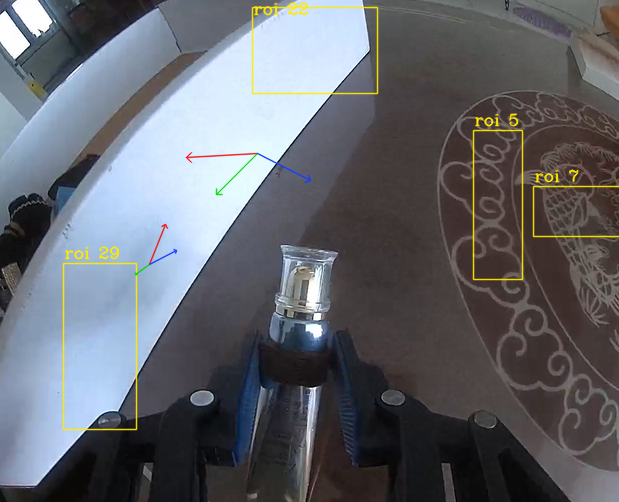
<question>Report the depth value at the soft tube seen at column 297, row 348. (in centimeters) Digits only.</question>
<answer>11.2</answer>
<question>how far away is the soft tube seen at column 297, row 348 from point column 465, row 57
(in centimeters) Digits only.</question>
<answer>33.6</answer>
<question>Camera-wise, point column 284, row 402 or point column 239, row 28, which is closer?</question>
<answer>point column 284, row 402</answer>
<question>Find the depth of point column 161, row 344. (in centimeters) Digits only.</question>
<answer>17.8</answer>
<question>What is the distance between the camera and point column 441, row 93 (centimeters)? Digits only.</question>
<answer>23.1</answer>
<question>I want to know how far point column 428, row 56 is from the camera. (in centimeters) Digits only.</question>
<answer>26.4</answer>
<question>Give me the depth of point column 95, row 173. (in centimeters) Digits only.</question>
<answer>11.0</answer>
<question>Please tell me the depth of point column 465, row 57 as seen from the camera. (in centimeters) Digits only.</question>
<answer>25.5</answer>
